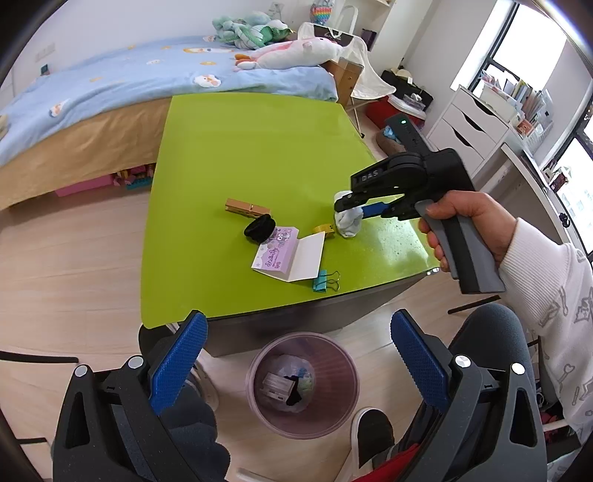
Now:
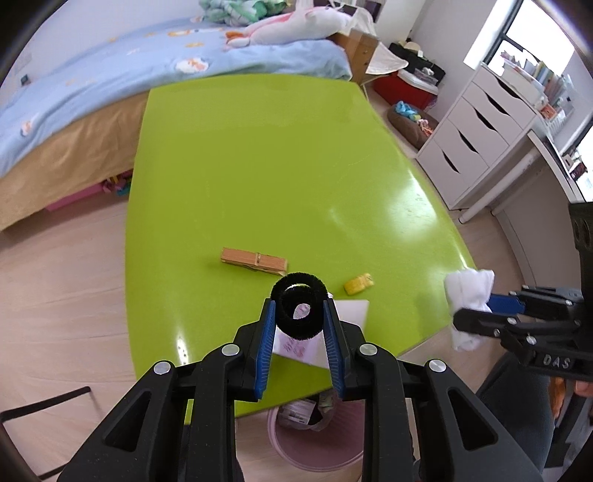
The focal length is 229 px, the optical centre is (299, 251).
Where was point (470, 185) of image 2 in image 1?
hidden
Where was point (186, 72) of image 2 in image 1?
[202, 85]
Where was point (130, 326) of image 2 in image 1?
[147, 251]
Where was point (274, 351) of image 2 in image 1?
[257, 267]
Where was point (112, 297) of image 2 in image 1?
[113, 275]
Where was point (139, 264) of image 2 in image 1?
[163, 209]
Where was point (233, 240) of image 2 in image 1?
[235, 198]
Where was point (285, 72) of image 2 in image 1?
[283, 93]
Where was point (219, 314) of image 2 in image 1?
[219, 241]
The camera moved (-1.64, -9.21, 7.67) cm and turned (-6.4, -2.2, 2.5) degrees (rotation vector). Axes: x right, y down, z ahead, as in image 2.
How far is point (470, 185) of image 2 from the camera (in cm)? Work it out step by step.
Match in image 1: hidden, so can't triangulate
Estimated depth: about 77.9 cm
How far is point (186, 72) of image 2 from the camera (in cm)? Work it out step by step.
Match in image 1: (202, 85)
Lens distortion: too large to triangulate
Estimated depth: about 33.9 cm
